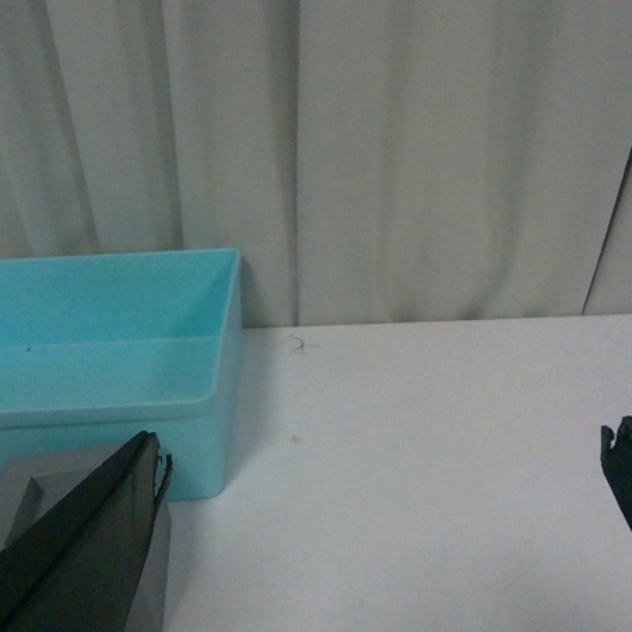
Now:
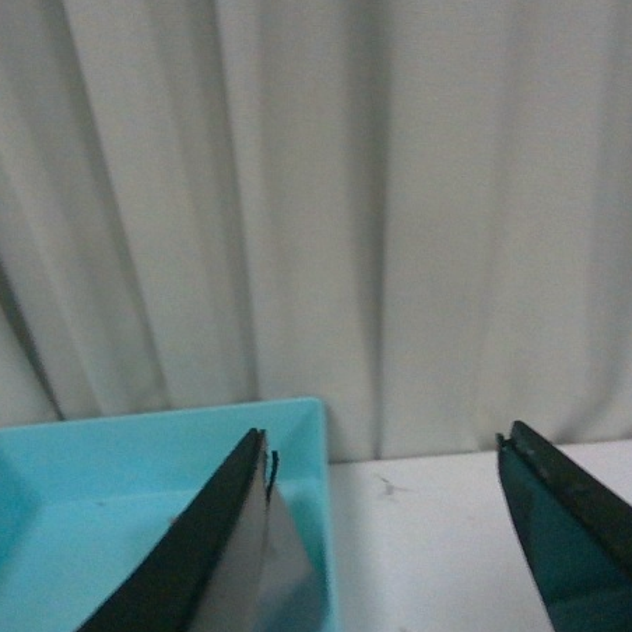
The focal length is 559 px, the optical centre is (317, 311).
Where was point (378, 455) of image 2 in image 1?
[296, 321]
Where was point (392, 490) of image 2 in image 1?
[304, 346]
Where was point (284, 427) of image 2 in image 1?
[204, 276]
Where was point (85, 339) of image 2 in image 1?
[18, 168]
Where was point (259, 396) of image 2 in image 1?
[182, 246]
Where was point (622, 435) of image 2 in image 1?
[520, 314]
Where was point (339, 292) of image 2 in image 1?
[255, 137]
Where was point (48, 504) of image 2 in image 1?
out of view
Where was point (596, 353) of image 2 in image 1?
[492, 221]
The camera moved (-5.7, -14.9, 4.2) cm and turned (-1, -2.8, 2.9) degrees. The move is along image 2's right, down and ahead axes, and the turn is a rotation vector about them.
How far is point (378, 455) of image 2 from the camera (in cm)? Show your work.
Same point in image 1: (296, 321)
Lens distortion: small
Corrected for the turn = (296, 321) rotated by (1, 2.8, -2.9) degrees = (324, 312)
Disparity in y = 312 - 455 = -143 px
Pixels from centre = 312 - 311 = 1 px
Depth = (focal length * move down - pixels from centre * move ahead) / disparity = (559 * (-14.9) - 1 * 4.2) / (-143) = (-8329.1 - 4.2) / (-143) = -8333.3 / (-143) = 58.3 cm
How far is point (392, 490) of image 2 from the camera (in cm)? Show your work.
Same point in image 1: (304, 346)
Lens distortion: small
Corrected for the turn = (304, 346) rotated by (1, 2.8, -2.9) degrees = (333, 336)
Disparity in y = 336 - 490 = -154 px
Pixels from centre = 336 - 311 = 25 px
Depth = (focal length * move down - pixels from centre * move ahead) / disparity = (559 * (-14.9) - 25 * 4.2) / (-154) = (-8329.1 - 105) / (-154) = -8434.1 / (-154) = 54.8 cm
